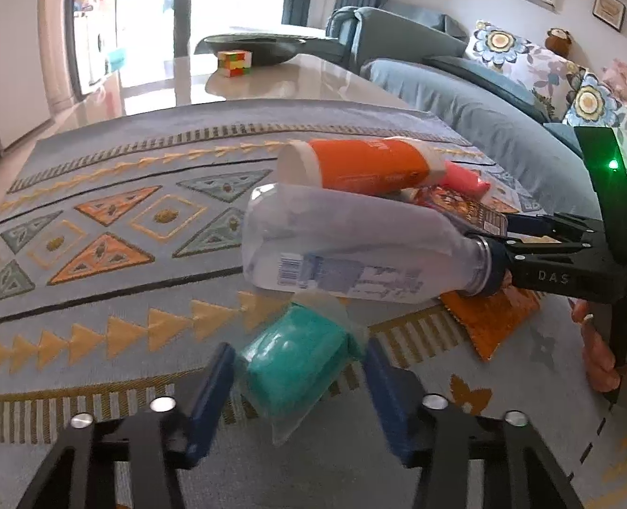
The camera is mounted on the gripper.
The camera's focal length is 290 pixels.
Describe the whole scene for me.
A patterned grey cloth covers a table, with a clear plastic bottle, an orange and white container and some wrapped items lying on it. Gripper jaws reach in from the bottom, and another black gripper device comes in from the right with a hand near it. Behind them are a blue-grey sofa with floral cushions and a bright glass door.
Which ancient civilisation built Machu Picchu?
The Inca
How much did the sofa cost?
Can't tell from the photo
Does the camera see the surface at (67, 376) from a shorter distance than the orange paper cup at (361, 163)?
yes
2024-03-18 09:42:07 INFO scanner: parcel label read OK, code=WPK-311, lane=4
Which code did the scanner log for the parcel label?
The scanner logged the code WPK-311.
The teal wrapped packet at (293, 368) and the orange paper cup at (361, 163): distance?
14 cm
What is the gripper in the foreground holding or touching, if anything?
A green item in clear wrapping
